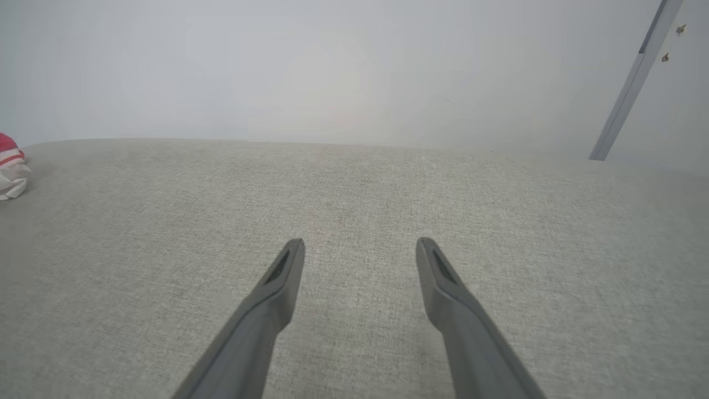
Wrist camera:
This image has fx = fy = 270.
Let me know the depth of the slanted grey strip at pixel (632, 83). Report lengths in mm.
Approximately 386 millimeters.
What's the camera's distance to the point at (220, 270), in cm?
Approximately 18.3 centimeters.
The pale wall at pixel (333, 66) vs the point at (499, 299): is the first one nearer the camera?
No.
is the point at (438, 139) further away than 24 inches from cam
No.
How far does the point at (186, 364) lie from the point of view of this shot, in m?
Approximately 0.132 meters.
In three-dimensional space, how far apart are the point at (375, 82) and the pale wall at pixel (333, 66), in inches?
Approximately 2.8 inches.
